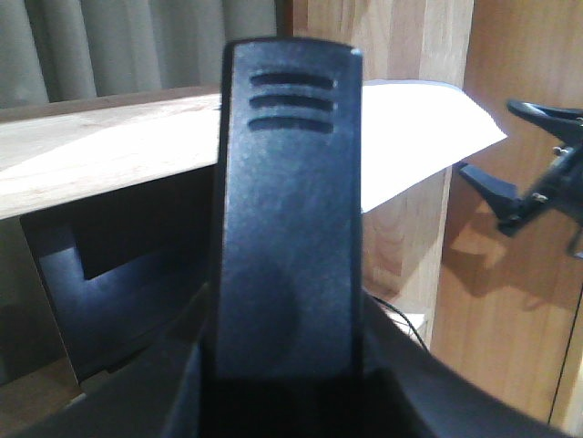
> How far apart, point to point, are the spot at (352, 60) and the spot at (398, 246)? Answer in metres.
Around 0.681 m, point to point.
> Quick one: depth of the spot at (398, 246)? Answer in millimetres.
I'd estimate 742 mm.
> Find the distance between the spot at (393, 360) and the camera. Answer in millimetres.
Looks like 84 mm.
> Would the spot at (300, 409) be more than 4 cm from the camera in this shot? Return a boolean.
true
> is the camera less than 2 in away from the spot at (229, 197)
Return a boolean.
false
